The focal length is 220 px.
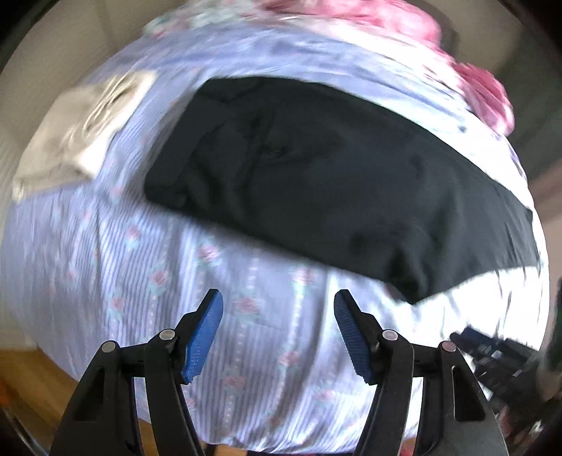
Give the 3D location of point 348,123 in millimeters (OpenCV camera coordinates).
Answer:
(97, -157, 255)

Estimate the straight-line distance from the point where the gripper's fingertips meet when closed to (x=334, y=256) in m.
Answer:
0.080

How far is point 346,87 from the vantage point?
0.309m

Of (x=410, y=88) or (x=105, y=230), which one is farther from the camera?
(x=410, y=88)

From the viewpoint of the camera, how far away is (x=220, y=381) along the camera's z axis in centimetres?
18.4

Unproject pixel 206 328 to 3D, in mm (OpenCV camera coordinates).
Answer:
(-33, 42, 90)

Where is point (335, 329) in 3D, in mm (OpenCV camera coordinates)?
(60, 96, 204)

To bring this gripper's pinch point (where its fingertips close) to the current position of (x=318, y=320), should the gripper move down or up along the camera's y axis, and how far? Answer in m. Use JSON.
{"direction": "down", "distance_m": 0.049}

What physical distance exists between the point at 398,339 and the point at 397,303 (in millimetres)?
177

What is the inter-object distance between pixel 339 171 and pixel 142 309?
0.893 ft

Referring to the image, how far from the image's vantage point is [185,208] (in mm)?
200

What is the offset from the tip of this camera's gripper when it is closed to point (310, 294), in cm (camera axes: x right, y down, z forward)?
(3.3, 2.3, 8.3)

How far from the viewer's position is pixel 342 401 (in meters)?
0.185

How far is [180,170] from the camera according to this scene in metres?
0.193

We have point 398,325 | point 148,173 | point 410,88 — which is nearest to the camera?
point 148,173

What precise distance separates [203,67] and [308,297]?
0.427 metres

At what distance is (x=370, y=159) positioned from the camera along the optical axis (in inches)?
9.66

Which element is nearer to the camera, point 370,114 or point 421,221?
point 421,221

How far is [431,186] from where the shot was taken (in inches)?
10.03

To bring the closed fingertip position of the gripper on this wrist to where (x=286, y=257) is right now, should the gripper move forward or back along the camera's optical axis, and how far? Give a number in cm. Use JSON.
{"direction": "forward", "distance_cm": 9.0}

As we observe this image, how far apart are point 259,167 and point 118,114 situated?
0.261 meters

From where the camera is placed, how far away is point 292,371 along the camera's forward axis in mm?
191

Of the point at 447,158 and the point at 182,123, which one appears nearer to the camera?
the point at 182,123

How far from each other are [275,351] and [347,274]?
110 mm

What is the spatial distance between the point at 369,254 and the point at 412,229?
7.6cm

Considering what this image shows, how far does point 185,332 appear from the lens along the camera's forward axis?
77 millimetres

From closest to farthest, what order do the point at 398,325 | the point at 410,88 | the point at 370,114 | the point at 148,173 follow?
the point at 148,173 → the point at 398,325 → the point at 370,114 → the point at 410,88
